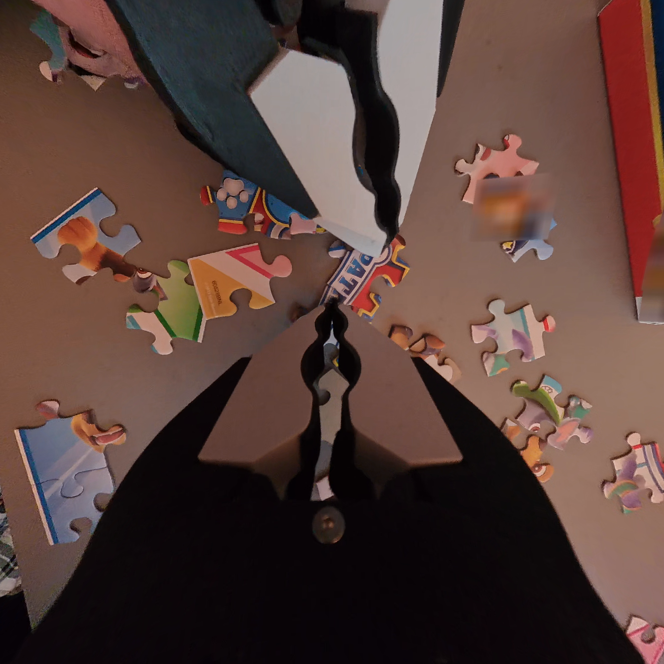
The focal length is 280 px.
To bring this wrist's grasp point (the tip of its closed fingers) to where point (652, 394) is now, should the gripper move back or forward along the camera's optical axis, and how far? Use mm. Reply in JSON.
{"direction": "forward", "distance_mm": 26}

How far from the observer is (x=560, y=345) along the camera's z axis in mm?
171

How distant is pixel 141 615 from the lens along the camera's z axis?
40 millimetres

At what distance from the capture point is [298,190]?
0.084 m

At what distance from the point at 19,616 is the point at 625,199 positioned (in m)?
0.736

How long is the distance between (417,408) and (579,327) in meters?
0.161

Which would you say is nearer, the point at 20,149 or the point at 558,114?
the point at 20,149

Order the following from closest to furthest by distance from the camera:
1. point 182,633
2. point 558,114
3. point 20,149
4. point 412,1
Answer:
1. point 182,633
2. point 412,1
3. point 20,149
4. point 558,114

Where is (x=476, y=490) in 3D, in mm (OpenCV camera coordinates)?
(30, 33, 58)

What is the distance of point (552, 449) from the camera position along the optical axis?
17.5 centimetres

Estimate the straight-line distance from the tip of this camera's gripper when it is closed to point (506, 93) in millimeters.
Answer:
155

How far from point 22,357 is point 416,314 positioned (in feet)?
0.697

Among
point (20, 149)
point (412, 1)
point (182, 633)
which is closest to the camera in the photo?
point (182, 633)

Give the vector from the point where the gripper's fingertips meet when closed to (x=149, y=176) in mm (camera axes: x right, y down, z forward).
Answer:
(-95, -66, -8)

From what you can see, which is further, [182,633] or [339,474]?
[339,474]

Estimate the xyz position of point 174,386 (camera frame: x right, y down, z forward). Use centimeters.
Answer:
(-8.7, 3.0, 15.3)

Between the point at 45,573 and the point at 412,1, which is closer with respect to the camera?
the point at 412,1

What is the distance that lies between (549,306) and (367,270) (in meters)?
0.114

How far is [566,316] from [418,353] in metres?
0.095

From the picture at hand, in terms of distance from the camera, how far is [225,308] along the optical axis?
0.498ft

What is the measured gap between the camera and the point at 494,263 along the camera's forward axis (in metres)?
0.164

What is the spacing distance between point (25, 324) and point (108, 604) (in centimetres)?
16.9

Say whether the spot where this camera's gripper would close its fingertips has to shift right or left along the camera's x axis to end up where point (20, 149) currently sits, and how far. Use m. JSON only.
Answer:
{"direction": "left", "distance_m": 0.156}

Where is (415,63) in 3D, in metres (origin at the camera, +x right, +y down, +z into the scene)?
(0.025, -0.080, 0.083)

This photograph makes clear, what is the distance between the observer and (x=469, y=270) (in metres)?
0.163

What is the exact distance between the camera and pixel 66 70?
0.452 ft

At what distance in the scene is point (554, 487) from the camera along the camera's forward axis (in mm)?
177
